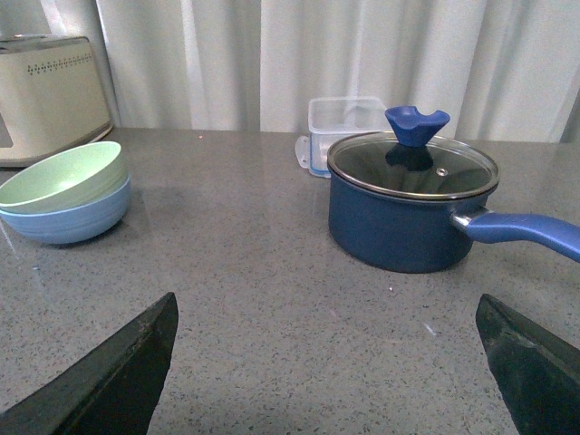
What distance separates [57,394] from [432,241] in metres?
0.313

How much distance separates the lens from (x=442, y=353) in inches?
10.57

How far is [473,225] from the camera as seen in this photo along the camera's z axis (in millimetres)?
293

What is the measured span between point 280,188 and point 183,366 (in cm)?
30.6

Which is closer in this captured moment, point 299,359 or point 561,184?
point 299,359

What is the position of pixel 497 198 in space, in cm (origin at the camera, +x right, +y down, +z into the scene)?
(28.7, -3.2, 49.5)

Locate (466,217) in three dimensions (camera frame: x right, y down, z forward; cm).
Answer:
(15.0, -0.4, 30.5)

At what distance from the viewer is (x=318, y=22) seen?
65.4cm

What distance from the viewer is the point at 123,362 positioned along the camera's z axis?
0.236 feet

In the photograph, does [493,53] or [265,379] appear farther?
[493,53]

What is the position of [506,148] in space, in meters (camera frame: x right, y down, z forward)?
(0.402, -0.138, 0.667)

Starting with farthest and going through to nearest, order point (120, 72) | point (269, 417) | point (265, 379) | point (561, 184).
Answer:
point (120, 72) > point (561, 184) > point (265, 379) > point (269, 417)

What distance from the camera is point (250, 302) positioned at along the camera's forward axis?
0.317m

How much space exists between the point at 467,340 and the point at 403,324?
0.158 feet

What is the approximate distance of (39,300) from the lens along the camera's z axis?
0.322 meters

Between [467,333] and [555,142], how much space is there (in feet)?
1.960

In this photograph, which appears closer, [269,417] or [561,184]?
[269,417]

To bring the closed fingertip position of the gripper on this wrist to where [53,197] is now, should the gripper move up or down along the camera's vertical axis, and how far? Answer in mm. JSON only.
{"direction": "up", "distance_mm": 46}

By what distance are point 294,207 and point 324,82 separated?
35.3cm

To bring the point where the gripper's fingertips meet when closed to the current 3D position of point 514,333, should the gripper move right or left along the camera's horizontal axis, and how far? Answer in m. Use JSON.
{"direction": "right", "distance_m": 0.045}

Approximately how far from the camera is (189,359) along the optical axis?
266 mm

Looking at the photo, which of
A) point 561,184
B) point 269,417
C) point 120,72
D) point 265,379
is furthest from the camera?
point 120,72

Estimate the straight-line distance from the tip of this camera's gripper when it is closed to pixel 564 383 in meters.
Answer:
0.056

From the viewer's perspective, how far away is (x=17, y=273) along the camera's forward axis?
35.5 centimetres

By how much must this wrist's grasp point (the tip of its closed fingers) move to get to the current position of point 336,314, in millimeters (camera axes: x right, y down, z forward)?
(31, 55, 204)

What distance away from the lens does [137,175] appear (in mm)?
559

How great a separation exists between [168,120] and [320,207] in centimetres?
47.5
